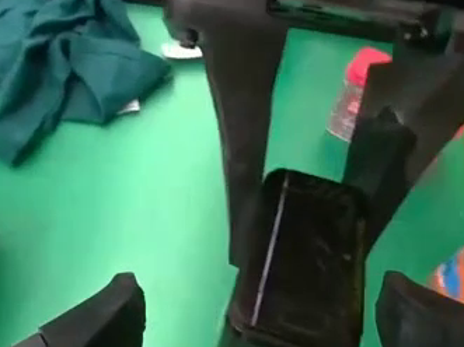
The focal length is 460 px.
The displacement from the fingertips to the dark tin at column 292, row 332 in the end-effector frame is 0.3 in to the right, 0.1 in down and 0.4 in back.
